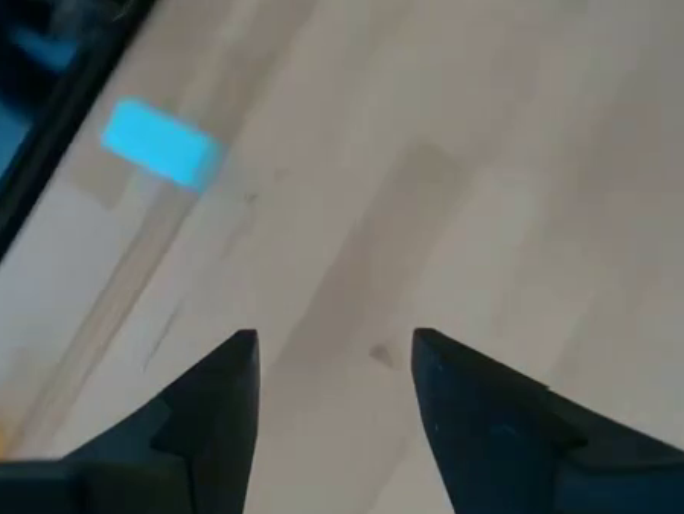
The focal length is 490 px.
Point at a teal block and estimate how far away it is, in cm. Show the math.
Location: (148, 136)
Edge pixels: (111, 119), (213, 170)
Apparent size = √((213 − 111)² + (170 − 119)²) = 114 px
Physical size ≈ 6.7 cm
Distance from the camera = focal length × physical size ÷ apparent size = 490 × 6.7 ÷ 114 = 28.8 cm
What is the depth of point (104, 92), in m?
0.326
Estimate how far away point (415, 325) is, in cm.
29.5
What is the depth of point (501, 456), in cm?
7.2
